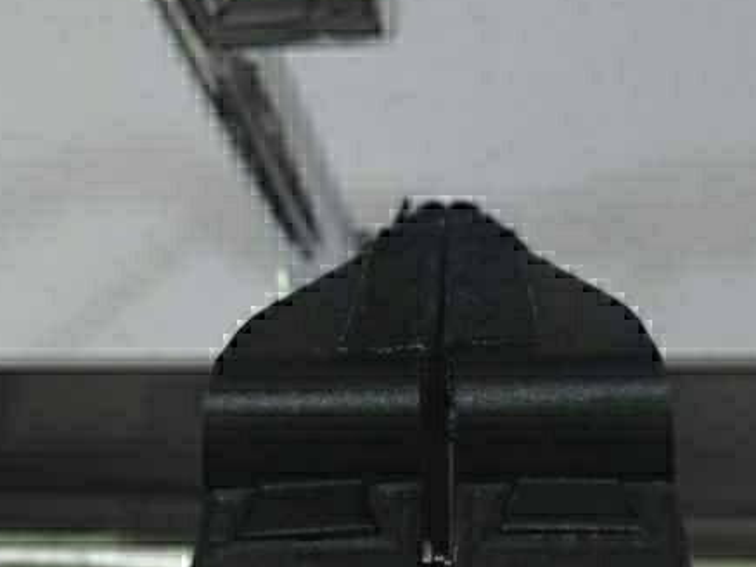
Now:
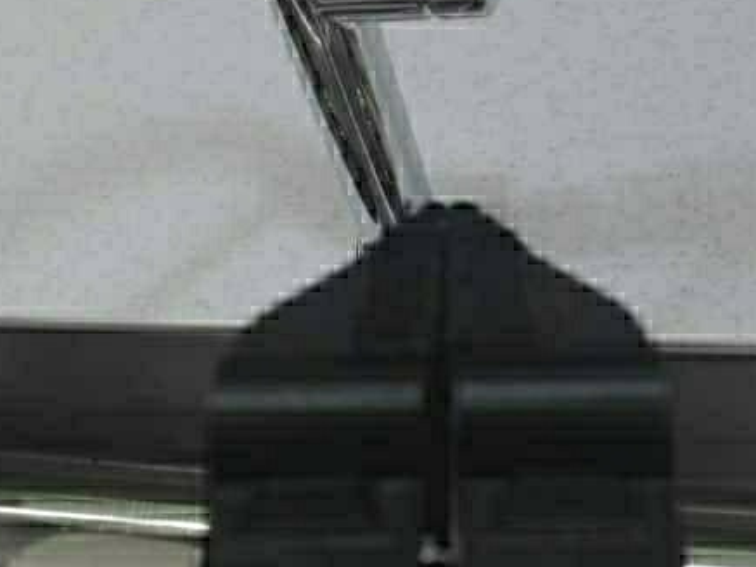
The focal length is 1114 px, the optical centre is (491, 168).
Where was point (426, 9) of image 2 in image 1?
[325, 37]
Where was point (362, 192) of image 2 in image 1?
[281, 220]
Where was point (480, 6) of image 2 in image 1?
[378, 33]
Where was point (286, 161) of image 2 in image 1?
[203, 187]
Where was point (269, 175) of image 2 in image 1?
[186, 202]
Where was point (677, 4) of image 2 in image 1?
[596, 13]
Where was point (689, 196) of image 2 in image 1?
[610, 209]
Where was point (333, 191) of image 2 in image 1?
[249, 218]
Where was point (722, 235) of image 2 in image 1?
[643, 248]
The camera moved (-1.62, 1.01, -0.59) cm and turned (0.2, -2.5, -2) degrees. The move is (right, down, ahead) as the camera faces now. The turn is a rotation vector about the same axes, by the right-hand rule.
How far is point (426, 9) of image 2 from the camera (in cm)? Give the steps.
Same point in image 1: (325, 37)
Lens distortion: small
Corrected for the turn = (325, 37) rotated by (-0.2, 2.5, 2) degrees = (379, 37)
Disparity in x = 379 - 426 = -47 px
Pixels from centre = 379 - 491 = -112 px
Depth = (focal length * move right - pixels from centre * move ahead) / disparity = (1114 * (-1.62) - (-112) * (-0.59)) / (-47) = (-1804.68 - 66.08) / (-47) = -1870.76 / (-47) = 39.8 cm
